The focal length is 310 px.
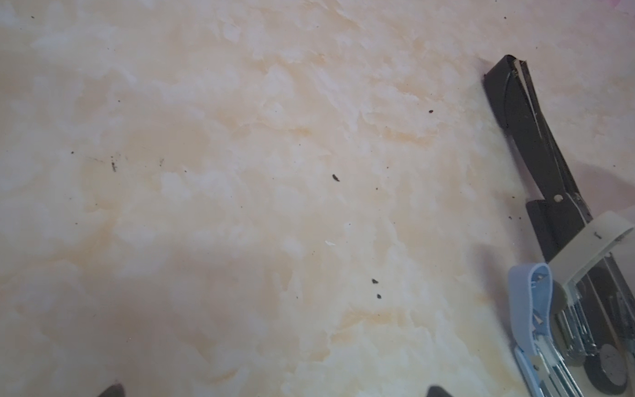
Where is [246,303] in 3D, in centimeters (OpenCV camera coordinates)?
(-4.2, 5.7, 17.1)

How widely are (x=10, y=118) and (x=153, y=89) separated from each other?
8.0cm

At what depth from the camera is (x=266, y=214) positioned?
19.7 centimetres

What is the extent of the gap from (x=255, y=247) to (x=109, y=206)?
8.6 centimetres

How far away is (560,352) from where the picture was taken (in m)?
0.257

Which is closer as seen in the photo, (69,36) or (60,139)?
(60,139)

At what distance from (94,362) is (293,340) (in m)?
0.104

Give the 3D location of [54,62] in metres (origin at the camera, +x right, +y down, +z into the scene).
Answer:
(-0.161, -0.078, 0.173)

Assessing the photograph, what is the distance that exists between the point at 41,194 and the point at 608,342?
411 mm

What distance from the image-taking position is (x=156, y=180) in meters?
0.174

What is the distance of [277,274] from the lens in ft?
0.608

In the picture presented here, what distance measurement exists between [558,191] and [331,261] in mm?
223

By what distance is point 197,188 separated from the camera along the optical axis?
0.184 m

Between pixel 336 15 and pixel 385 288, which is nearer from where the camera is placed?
pixel 385 288

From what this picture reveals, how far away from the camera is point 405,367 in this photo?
0.200m

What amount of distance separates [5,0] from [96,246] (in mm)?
162

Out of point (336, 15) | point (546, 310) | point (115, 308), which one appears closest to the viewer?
point (115, 308)

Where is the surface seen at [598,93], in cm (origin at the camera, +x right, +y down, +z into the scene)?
(35.2, -12.2, 46.6)

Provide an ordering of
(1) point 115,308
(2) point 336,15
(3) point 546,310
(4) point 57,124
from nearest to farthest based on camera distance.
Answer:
(1) point 115,308 < (4) point 57,124 < (3) point 546,310 < (2) point 336,15

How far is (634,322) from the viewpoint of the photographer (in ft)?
0.871

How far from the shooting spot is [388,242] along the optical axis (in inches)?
9.13

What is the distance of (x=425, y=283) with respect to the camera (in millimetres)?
232
